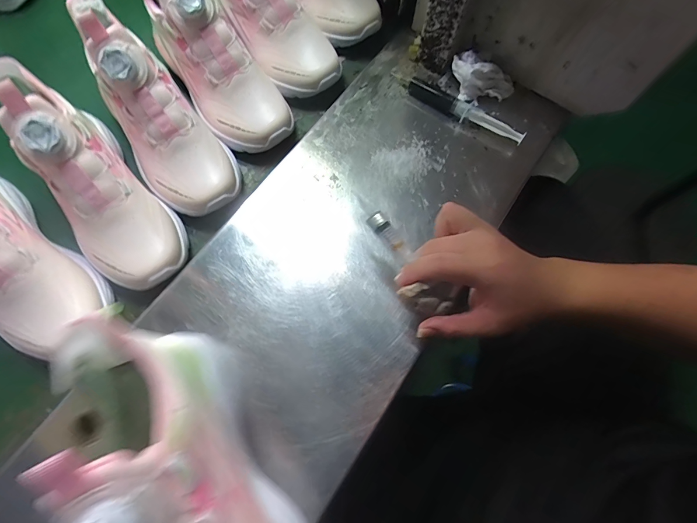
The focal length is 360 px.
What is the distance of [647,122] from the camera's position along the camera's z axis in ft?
2.50

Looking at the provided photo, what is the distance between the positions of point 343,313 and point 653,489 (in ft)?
0.87

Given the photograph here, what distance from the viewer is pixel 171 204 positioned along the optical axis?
1.300ft

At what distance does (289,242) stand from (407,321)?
0.14 metres

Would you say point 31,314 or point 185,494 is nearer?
point 185,494

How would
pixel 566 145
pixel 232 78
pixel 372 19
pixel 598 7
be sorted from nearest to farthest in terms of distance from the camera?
pixel 598 7
pixel 232 78
pixel 372 19
pixel 566 145

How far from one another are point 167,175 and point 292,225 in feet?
0.47

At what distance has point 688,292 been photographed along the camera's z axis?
0.29m

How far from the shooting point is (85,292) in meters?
0.34

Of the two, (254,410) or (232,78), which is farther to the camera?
(232,78)

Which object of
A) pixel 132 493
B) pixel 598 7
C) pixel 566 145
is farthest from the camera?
pixel 566 145

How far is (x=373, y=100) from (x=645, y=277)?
1.067 ft

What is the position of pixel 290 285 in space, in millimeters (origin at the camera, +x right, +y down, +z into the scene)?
(-57, 24, 354)

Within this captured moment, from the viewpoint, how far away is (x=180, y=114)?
14.55 inches

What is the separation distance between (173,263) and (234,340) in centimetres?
10.2

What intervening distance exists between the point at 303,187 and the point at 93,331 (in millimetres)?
240

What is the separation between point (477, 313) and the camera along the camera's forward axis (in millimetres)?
289

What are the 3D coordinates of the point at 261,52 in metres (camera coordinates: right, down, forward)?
(-0.107, -0.256, 0.442)

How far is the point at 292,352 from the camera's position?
33.3 cm

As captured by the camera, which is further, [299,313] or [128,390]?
[299,313]

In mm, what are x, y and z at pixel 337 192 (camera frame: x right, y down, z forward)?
(-12, -74, 389)

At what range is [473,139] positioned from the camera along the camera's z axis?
0.41m

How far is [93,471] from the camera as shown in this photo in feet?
0.53
